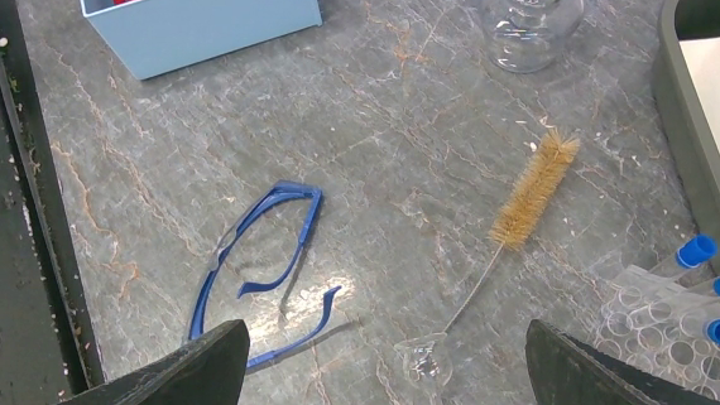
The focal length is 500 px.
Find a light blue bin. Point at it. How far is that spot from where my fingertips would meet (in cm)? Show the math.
Where the fingertips would meet: pixel (385, 338), depth ≈ 14.9 cm
Light blue bin: pixel (171, 29), depth ≈ 38.0 cm
Ahead = object depth - fingertip depth = 38.0 - 14.9 = 23.1 cm
Right of the fingertips ≈ -17.0 cm
Down from the fingertips ≈ -20.8 cm
Total distance = sqrt(ahead^2 + right^2 + down^2) = sqrt(23.1^2 + (-17.0)^2 + (-20.8)^2) = 35.4 cm
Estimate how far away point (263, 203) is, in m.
0.373
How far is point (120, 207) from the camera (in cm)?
38.1
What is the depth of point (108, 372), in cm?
33.9
